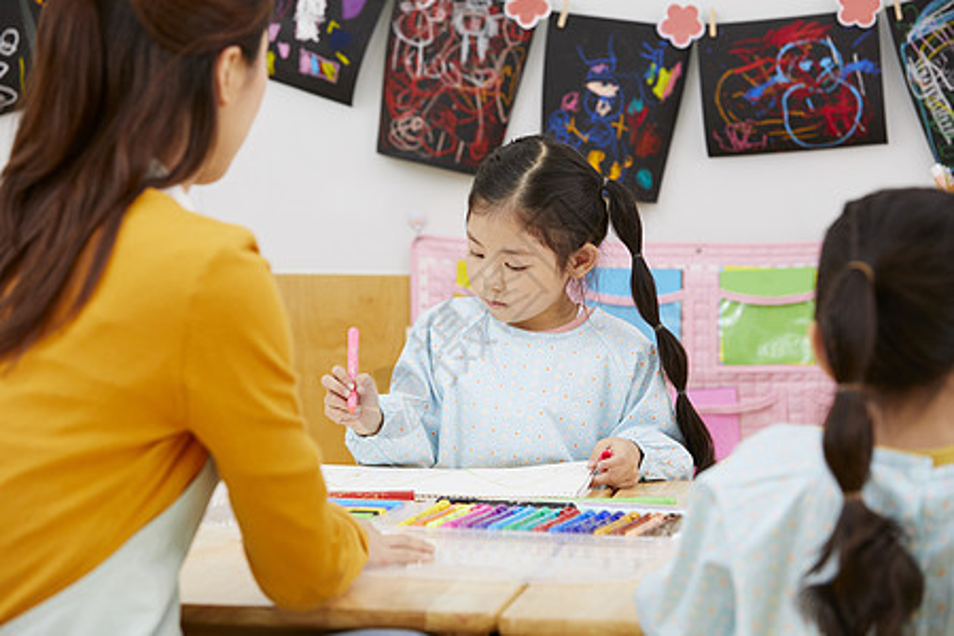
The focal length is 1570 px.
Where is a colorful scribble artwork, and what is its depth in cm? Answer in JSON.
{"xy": [791, 85], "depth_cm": 327.0}
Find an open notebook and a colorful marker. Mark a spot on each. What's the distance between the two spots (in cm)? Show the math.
Open notebook: at (465, 482), depth ~ 222.7 cm
Colorful marker: at (352, 367), depth ~ 233.9 cm
Gap in the image plane ~ 23.1 cm
Depth gap = 233.9 - 222.7 = 11.2 cm
Straight-line distance = sqrt(gap in the image plane**2 + depth gap**2) = sqrt(23.1**2 + 11.2**2) = 25.7 cm
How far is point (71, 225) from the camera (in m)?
1.690
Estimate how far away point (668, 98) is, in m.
3.317
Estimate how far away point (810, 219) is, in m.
3.303
